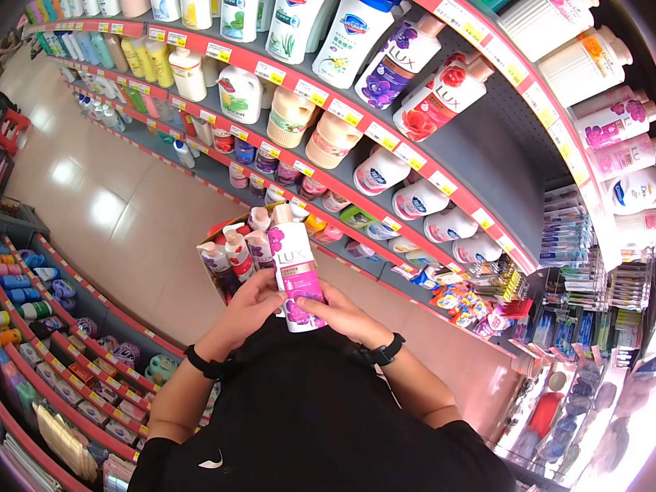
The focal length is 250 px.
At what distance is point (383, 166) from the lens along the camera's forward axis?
0.587m

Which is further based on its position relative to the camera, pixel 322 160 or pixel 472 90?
pixel 322 160

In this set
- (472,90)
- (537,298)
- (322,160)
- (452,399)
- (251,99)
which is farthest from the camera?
(537,298)

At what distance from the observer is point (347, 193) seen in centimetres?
74.0

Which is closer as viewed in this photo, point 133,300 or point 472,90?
point 472,90

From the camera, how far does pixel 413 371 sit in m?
0.369

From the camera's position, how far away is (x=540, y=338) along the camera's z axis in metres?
1.216

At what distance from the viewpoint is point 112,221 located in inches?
45.91

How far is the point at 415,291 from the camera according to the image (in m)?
1.535

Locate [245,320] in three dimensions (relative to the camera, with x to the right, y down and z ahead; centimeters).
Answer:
(-12.2, 11.0, 35.0)

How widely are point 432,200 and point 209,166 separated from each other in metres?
1.079

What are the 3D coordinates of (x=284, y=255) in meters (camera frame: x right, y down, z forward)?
(-0.069, 0.016, 0.400)

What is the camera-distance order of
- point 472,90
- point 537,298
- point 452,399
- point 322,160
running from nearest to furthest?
point 472,90
point 452,399
point 322,160
point 537,298

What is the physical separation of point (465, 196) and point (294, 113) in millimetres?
416

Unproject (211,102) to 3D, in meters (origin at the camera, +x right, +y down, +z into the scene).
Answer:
(-0.333, -0.417, 0.587)

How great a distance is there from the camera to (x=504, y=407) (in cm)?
187.2

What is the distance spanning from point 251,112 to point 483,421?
11.235ft

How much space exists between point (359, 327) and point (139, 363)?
1.233 m

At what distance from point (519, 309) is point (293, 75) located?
166.5 cm

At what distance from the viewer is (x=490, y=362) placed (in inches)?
72.60

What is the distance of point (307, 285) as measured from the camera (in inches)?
15.71

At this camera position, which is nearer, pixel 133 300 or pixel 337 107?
pixel 337 107

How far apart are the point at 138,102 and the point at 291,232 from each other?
947mm
